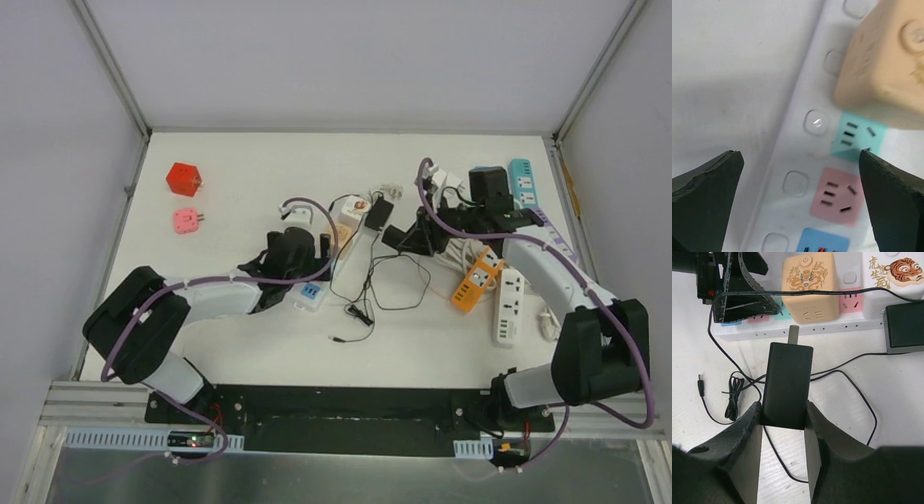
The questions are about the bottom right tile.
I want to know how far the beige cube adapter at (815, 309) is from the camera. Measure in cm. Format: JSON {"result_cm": 25.0}
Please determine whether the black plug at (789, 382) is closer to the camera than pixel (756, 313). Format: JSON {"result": true}
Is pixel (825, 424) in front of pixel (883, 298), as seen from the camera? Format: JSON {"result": true}
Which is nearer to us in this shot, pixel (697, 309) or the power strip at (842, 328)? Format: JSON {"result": "power strip at (842, 328)"}
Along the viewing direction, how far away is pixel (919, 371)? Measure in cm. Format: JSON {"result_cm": 27.7}
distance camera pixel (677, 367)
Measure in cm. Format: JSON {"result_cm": 37.2}
